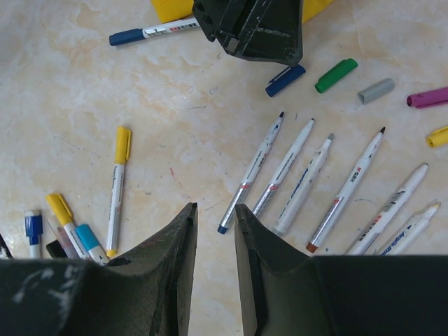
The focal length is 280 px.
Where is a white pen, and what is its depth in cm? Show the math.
Pixel: (338, 204)
Edges: (310, 251), (384, 128)
Apparent size = √((384 - 310)² + (251 - 128)²) = 144 px
Physical size ≈ 13.4 cm
Depth = focal length · physical size / apparent size = 280 · 13.4 / 144 = 26.1 cm
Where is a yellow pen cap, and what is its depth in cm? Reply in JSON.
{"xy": [437, 138], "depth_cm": 24.1}
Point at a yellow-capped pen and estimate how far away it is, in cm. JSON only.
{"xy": [123, 133], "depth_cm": 30.0}
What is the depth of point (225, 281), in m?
0.28
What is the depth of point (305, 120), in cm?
27.3
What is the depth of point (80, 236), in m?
0.30
